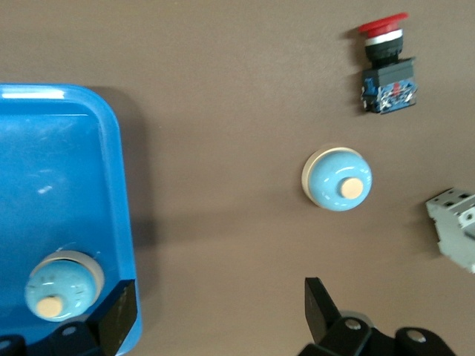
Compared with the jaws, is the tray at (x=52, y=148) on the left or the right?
left

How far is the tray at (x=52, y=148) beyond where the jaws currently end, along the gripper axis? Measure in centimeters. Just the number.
10.2

